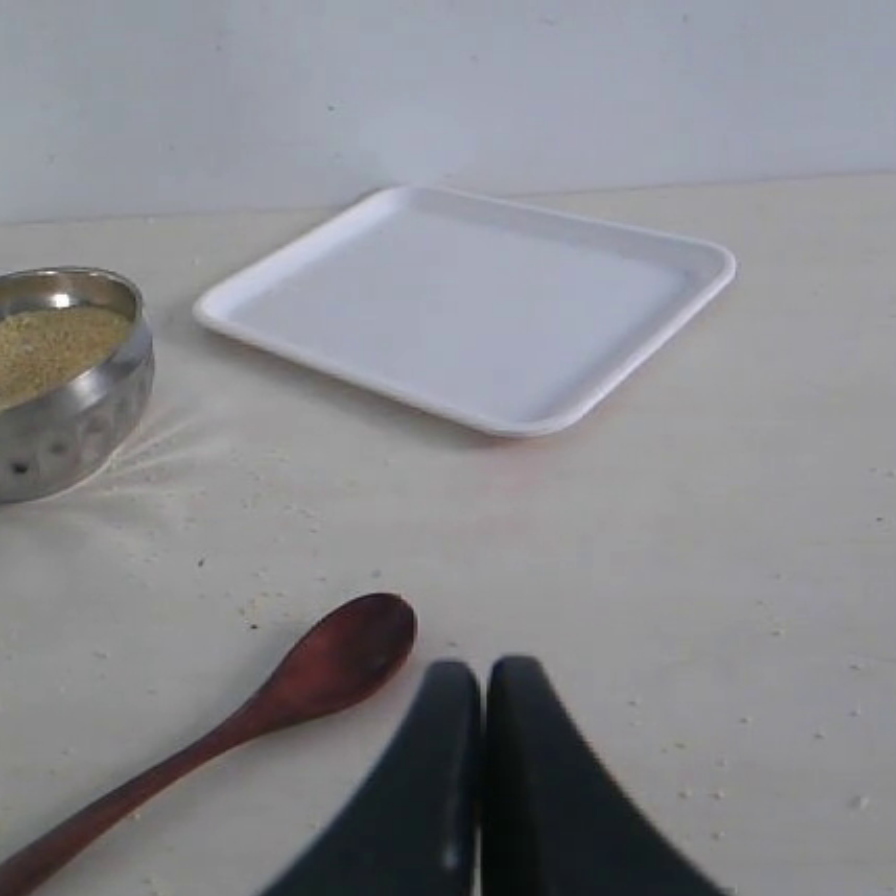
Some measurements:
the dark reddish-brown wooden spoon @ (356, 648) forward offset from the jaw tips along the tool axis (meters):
0.216
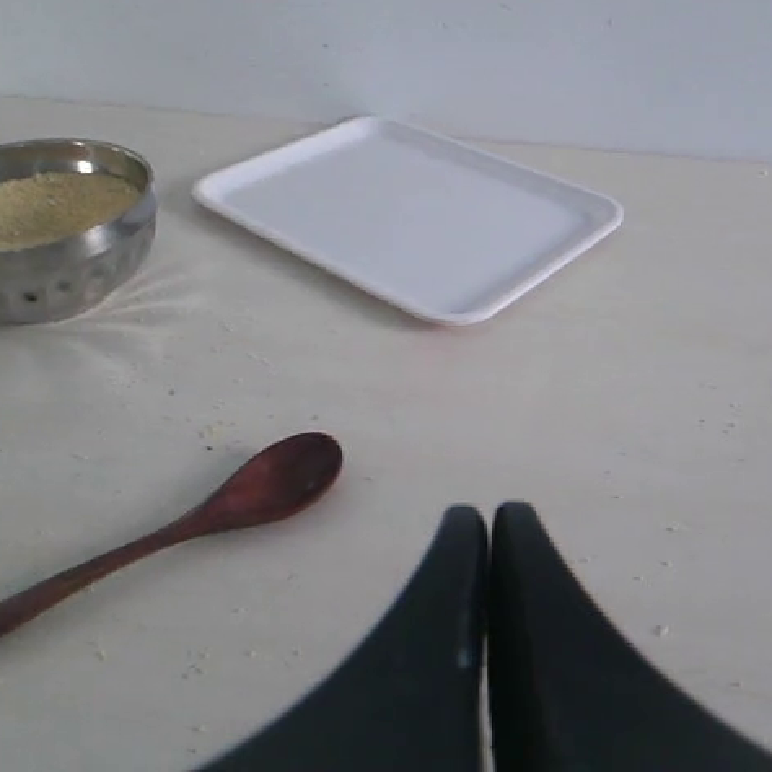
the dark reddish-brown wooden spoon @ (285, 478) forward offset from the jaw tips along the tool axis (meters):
0.212
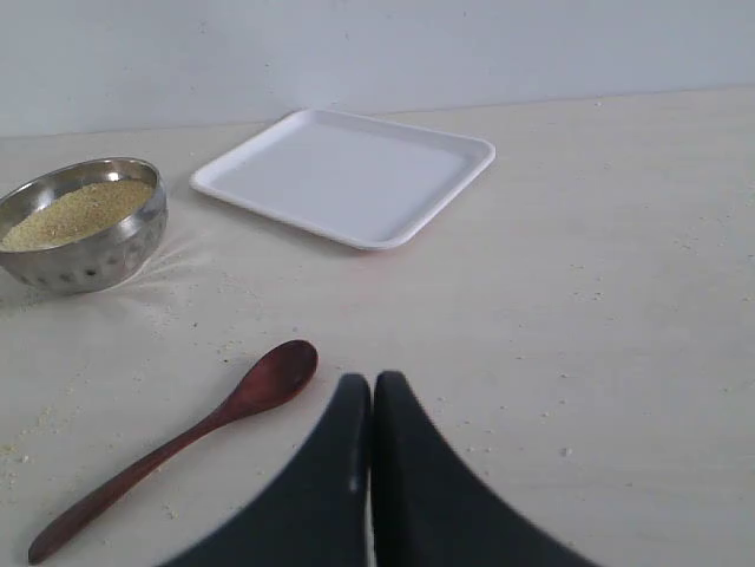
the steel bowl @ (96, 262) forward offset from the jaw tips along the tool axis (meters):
0.298
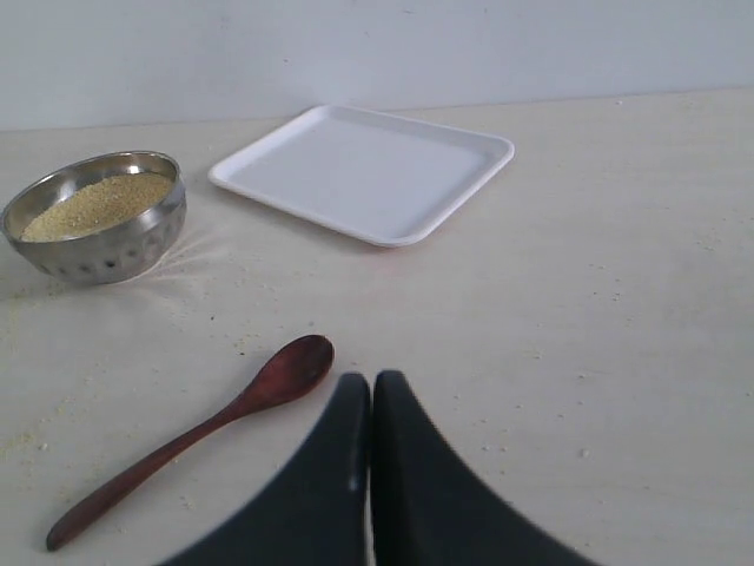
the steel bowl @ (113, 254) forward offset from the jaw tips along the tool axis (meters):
0.301
